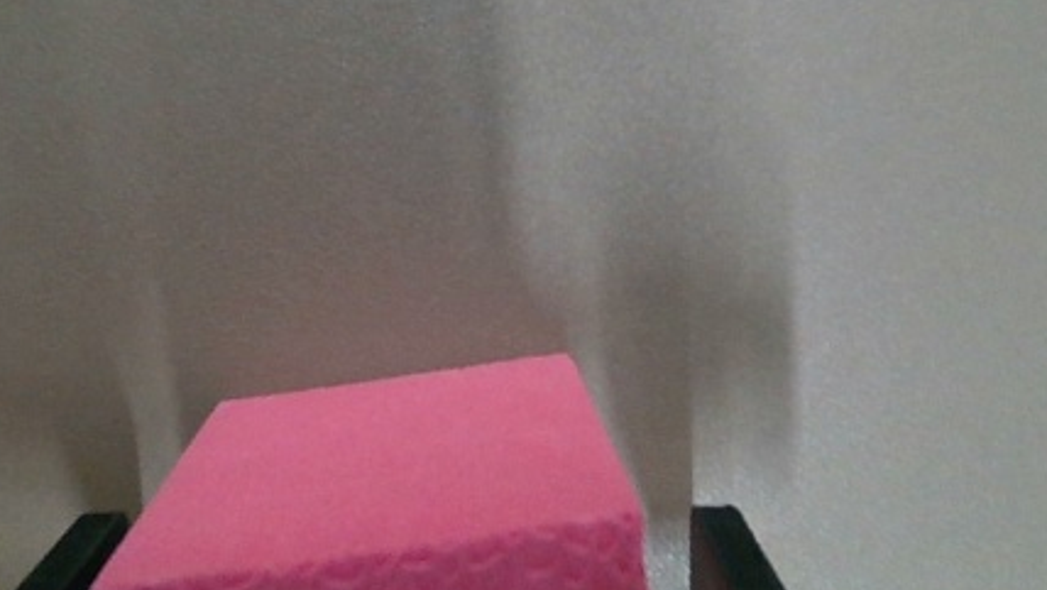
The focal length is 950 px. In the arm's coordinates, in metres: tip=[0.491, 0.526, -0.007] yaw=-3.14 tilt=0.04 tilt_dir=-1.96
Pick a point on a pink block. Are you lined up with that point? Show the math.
Pink block: pixel (380, 569)
Going straight down, the gripper lands at: (413, 520)
Gap right in the picture ≈ 0.000 m
Gap up in the picture ≈ 0.024 m (measured parallel to the ground, though from here the point appears below the landing spot)
Picture right, in the arm's axes = (cos(yaw), sin(yaw)) = (cos(-3.14), sin(-3.14)) = (-1.000, -0.002)
Picture up, in the arm's axes = (-sin(yaw), cos(yaw)) = (0.002, -1.000)
Move = gap right × picture right + gap up × picture up = 0.000 × (-1.000, -0.002) + 0.024 × (0.002, -1.000) = (0.000, -0.024) m
New position = tip + move = (0.491, 0.526) + (0.000, -0.024) = (0.491, 0.502) m
Distance to move = √(0.000² + (-0.024)²) = 0.024 m
Lined up (within 0.02 m)? 0.024 ≥ 0.02, so no
